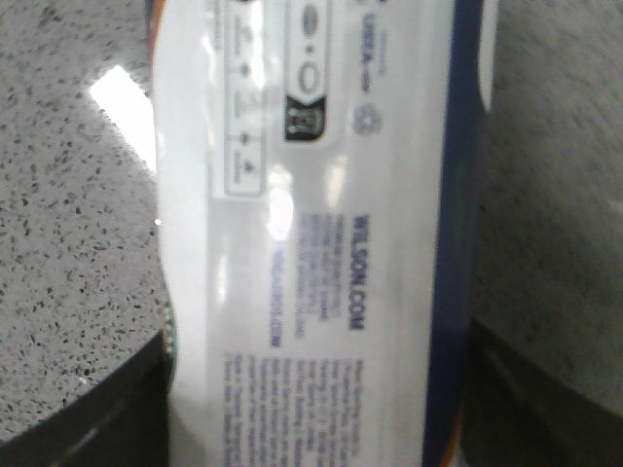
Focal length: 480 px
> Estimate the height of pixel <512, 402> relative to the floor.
10.1 cm.
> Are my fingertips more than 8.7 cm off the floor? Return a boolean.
False.
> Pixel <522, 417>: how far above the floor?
10.4 cm.
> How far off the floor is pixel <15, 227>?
0.0 cm.
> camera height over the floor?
17.1 cm.
